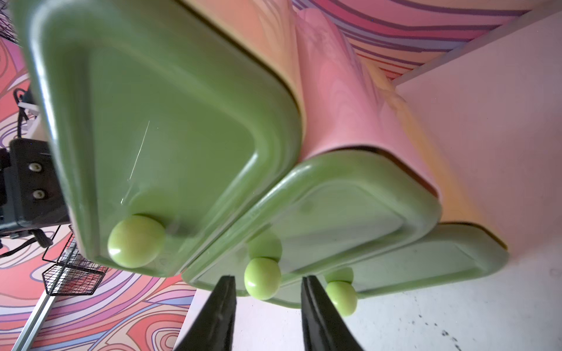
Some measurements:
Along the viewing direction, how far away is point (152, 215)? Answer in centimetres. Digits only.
10.1
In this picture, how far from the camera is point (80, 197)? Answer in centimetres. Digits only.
8.6
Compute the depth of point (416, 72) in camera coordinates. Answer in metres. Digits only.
0.248
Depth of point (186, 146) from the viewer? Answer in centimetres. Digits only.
6.3
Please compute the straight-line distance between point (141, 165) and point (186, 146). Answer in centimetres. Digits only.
2.2
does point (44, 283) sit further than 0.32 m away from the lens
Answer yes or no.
yes
